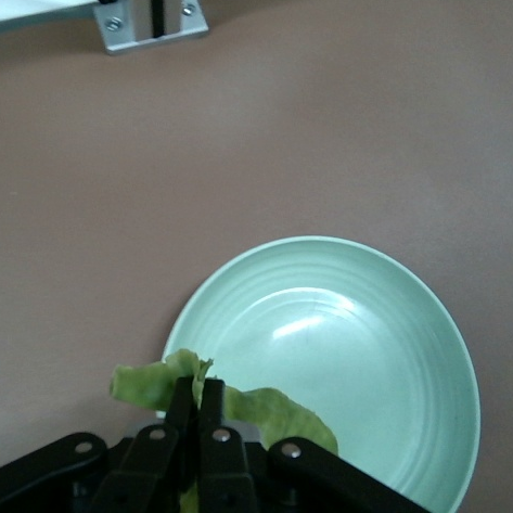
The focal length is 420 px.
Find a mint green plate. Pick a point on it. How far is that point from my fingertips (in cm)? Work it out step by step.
Where the fingertips would meet: pixel (199, 416), depth ≈ 16.4 cm
Mint green plate: pixel (317, 318), depth ≈ 28.3 cm
Forward = object depth − fingertip depth = 28.3 − 16.4 = 11.9 cm
Right of the fingertips ≈ 7.2 cm
Down from the fingertips ≈ -2.1 cm
Total distance = √(forward² + right² + down²) = √(11.9² + 7.2² + (-2.1)²) = 14.1 cm
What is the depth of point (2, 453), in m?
0.247
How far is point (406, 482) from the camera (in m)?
0.260
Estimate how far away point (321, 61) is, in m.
0.340
